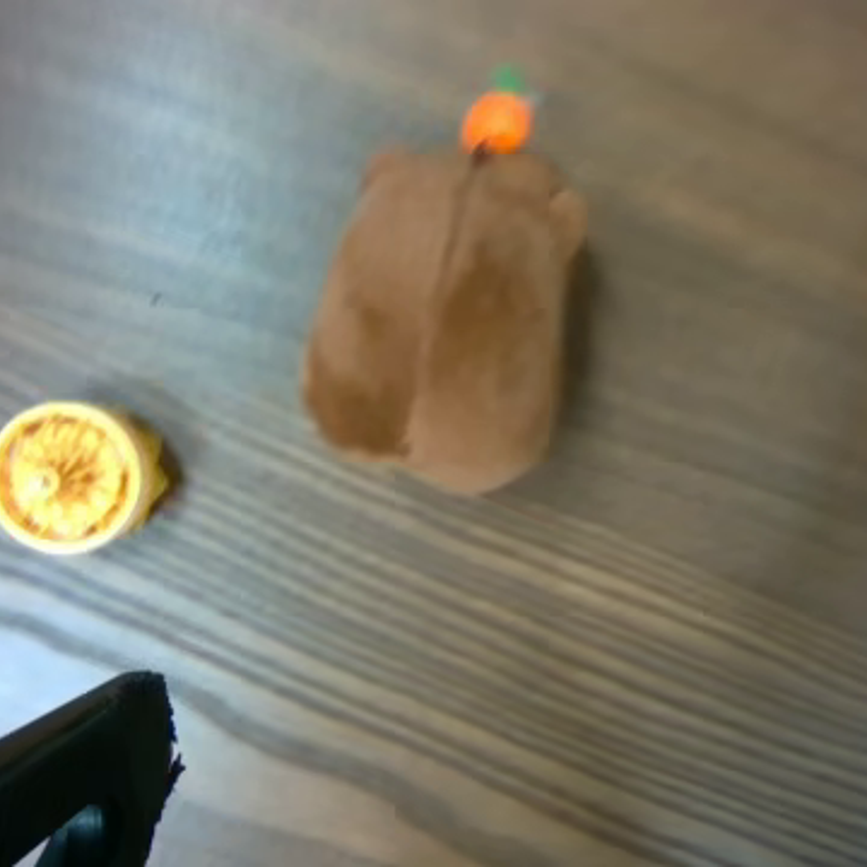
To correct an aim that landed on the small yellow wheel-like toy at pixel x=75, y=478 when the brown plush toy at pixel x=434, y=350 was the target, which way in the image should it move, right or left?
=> right
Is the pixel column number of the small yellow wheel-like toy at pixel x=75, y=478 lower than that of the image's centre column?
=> yes
